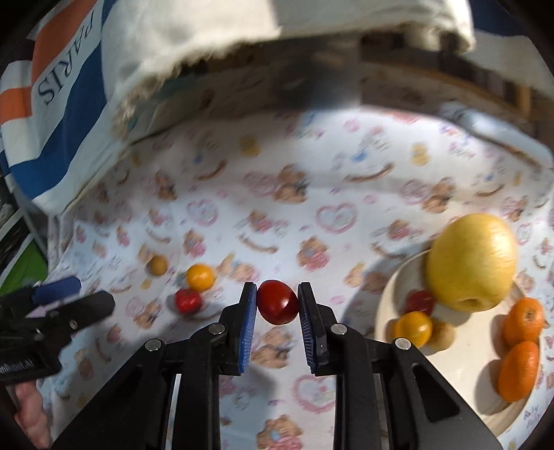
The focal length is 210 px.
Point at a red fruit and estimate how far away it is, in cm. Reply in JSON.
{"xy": [277, 302], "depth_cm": 11.1}
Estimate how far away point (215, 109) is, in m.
0.225
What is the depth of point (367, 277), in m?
0.190
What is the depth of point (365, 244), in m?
0.192
